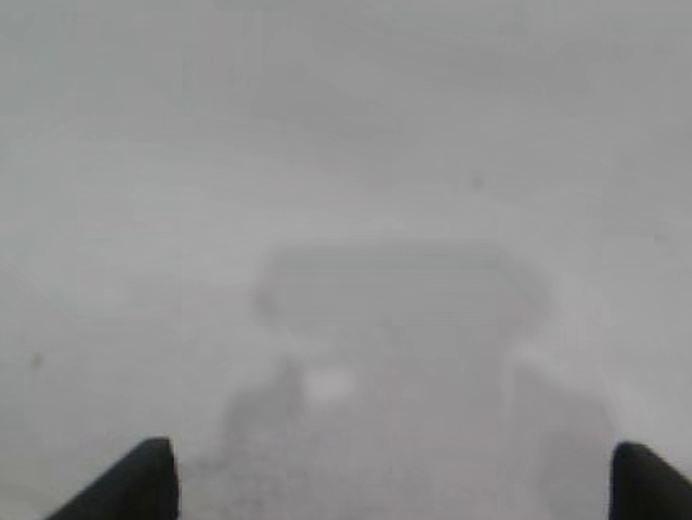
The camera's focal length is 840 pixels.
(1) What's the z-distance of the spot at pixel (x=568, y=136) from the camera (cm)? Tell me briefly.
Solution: The estimated depth of the spot at pixel (x=568, y=136) from the camera is 24.0 cm.
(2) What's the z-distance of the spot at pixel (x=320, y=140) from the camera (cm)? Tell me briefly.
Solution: The estimated depth of the spot at pixel (x=320, y=140) from the camera is 24.4 cm.
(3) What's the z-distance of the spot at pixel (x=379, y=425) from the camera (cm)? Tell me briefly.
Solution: The estimated depth of the spot at pixel (x=379, y=425) from the camera is 23.2 cm.
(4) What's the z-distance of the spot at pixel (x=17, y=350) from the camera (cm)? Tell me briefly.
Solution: The estimated depth of the spot at pixel (x=17, y=350) from the camera is 24.5 cm.
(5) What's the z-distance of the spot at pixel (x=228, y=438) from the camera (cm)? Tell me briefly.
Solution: The estimated depth of the spot at pixel (x=228, y=438) from the camera is 23.5 cm.
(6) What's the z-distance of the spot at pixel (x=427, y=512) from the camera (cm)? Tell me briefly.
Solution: The estimated depth of the spot at pixel (x=427, y=512) from the camera is 22.8 cm.
